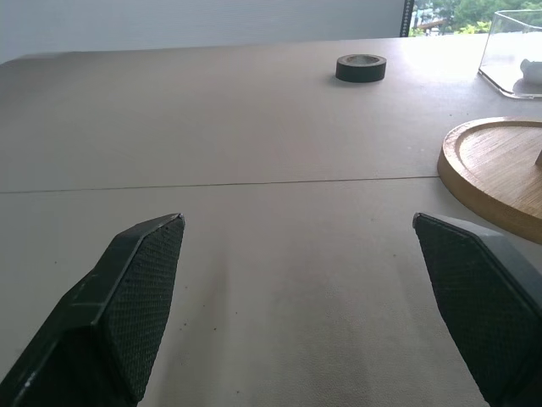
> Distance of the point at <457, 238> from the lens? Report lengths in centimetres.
Roughly 8 centimetres.
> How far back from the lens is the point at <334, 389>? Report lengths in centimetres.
Roughly 12 centimetres.
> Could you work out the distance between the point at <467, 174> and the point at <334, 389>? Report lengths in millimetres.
Roughly 148 millimetres.
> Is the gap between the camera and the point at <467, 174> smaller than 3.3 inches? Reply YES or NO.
NO.
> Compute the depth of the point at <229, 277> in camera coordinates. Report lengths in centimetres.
Roughly 16 centimetres.
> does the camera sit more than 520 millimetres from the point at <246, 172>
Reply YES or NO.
NO.
